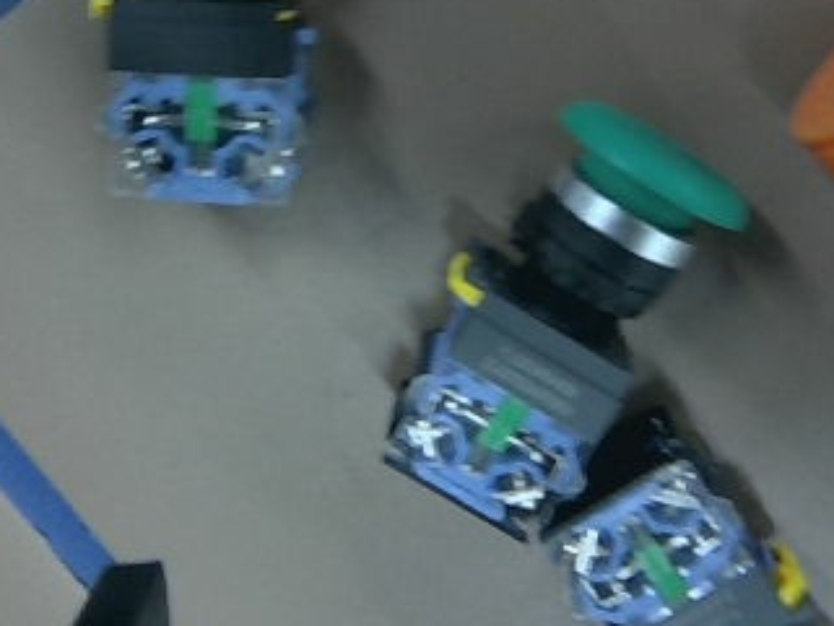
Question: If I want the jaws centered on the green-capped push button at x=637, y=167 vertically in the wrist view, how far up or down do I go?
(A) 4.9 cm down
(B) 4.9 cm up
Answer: B

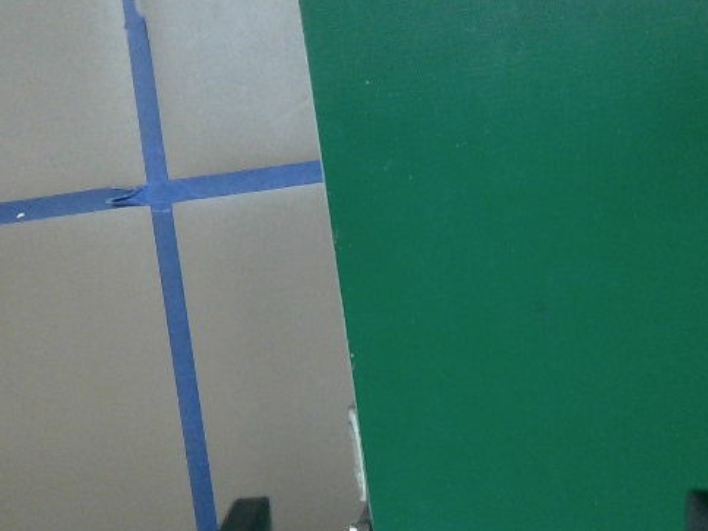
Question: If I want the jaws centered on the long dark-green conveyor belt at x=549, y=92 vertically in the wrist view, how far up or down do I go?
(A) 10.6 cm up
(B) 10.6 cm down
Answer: A

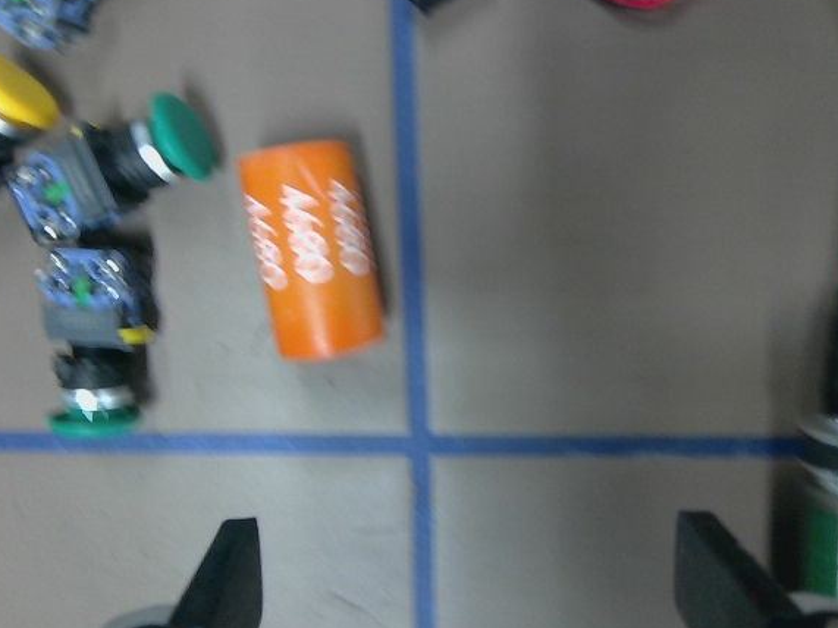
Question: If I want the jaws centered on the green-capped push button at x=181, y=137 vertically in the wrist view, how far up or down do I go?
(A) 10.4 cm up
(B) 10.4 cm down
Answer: A

